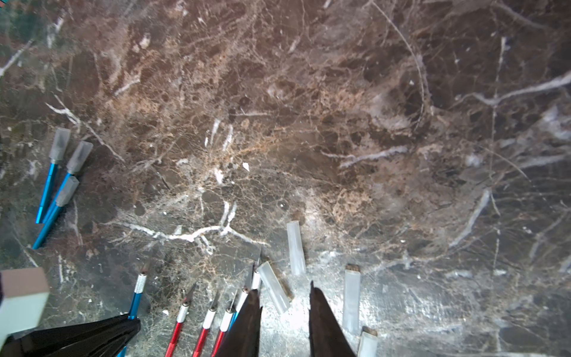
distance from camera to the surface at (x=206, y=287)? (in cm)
20.5
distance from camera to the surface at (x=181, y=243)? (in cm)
21.4
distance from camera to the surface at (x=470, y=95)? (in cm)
13.2
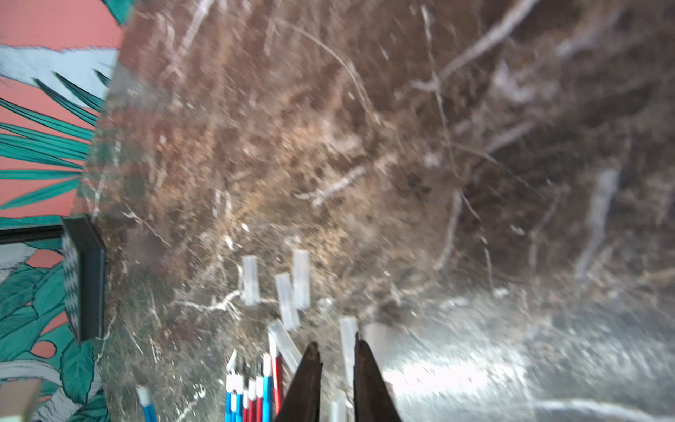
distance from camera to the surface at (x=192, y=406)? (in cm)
32.1
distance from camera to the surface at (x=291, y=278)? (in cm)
18.4
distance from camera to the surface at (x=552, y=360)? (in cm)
10.7
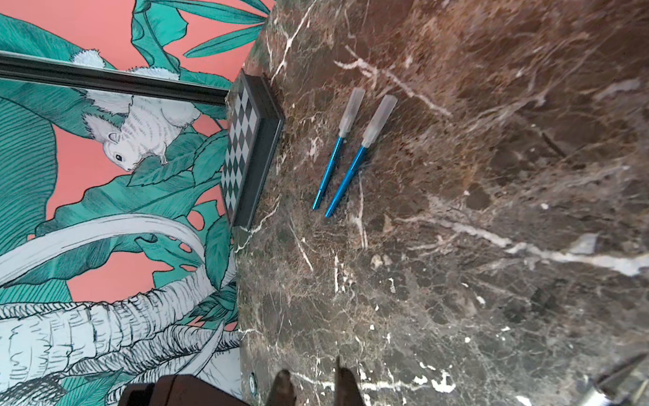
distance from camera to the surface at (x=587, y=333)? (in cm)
16.0
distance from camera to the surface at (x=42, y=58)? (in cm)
59.5
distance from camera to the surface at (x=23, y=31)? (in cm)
52.9
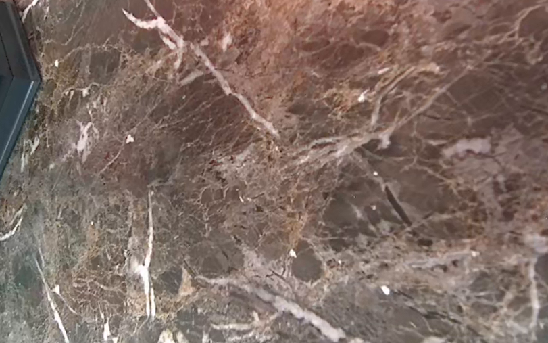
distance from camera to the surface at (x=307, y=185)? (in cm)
20.2
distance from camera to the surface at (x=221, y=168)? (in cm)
23.9
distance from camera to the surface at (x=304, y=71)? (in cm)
20.7
